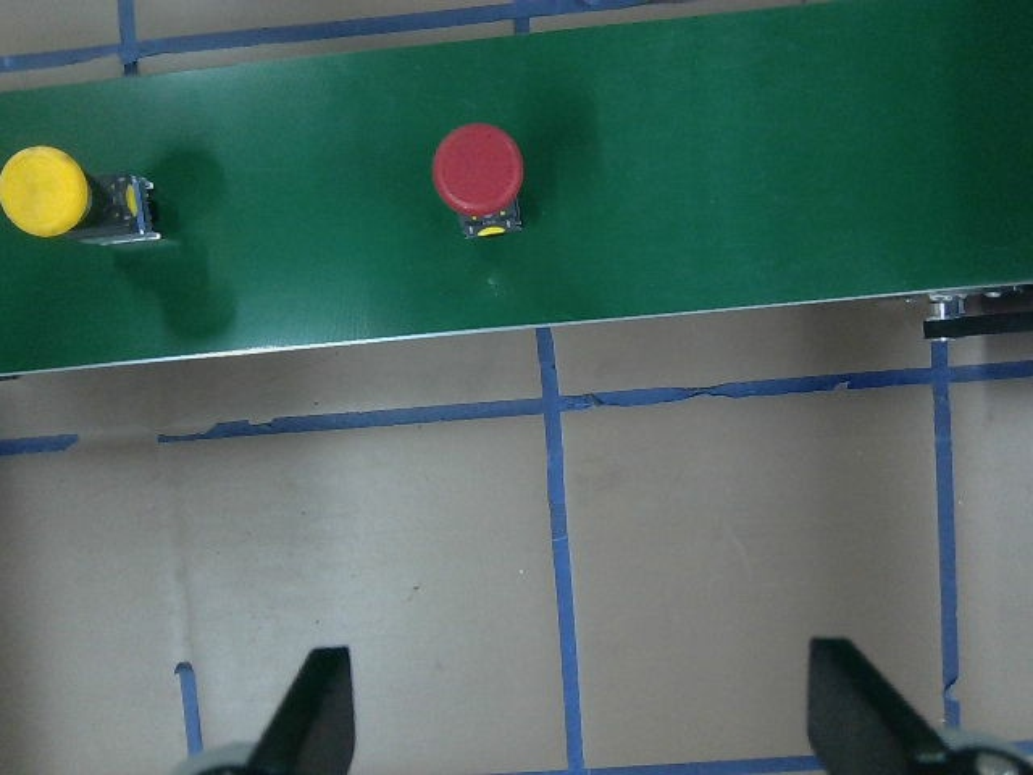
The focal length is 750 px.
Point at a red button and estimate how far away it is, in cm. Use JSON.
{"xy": [478, 162], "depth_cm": 32.0}
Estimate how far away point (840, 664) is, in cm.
13.2
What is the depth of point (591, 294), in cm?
38.8
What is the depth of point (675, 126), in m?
0.383
